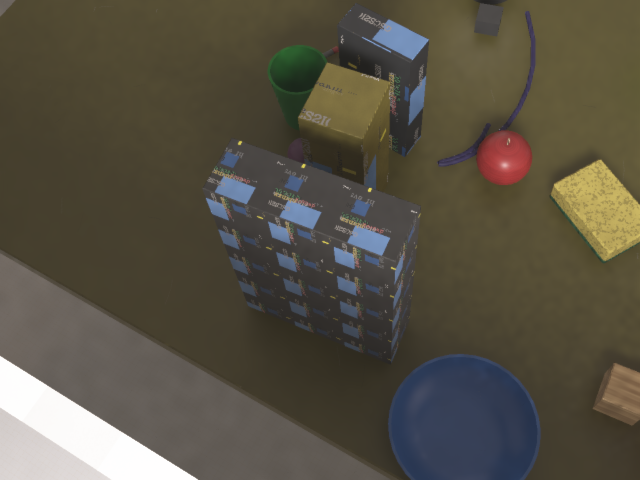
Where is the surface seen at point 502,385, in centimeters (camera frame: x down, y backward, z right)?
(15.0, -84.1, 18.9)

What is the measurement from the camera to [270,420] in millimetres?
1569

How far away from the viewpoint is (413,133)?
0.967 metres

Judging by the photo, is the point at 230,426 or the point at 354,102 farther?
the point at 230,426

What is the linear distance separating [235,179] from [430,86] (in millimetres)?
439

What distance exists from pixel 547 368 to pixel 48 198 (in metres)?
0.619

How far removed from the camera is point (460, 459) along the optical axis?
82.7 cm

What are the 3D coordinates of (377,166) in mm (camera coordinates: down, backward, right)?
(-80, -881, 62)

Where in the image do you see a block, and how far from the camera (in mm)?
(488, 19), 1045 mm

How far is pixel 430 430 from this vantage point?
33.12 inches

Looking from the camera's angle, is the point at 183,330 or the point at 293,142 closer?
the point at 183,330

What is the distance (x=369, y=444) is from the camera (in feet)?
2.766

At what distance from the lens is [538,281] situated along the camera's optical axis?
0.910m

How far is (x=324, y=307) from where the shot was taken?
80.6cm

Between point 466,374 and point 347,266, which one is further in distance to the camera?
point 466,374

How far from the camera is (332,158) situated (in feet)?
2.715

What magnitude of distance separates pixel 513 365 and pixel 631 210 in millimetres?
221

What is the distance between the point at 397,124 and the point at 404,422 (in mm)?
337
